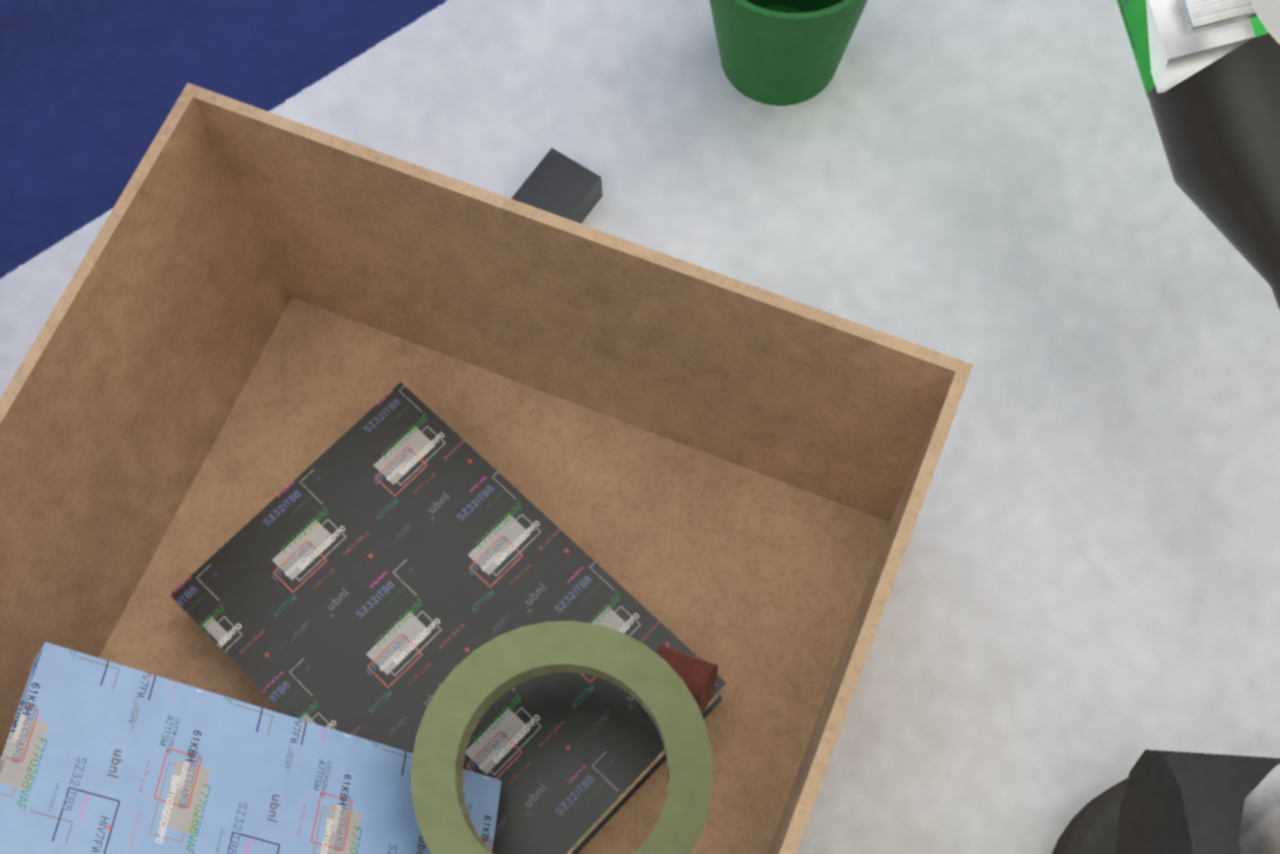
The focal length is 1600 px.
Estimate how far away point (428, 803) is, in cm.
56.4
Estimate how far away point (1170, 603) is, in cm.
68.3
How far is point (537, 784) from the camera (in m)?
0.624
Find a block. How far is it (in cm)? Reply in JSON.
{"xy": [561, 187], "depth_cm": 73.9}
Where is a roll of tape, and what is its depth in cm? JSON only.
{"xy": [544, 657], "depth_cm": 57.7}
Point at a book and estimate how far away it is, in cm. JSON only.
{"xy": [415, 601], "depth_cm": 65.2}
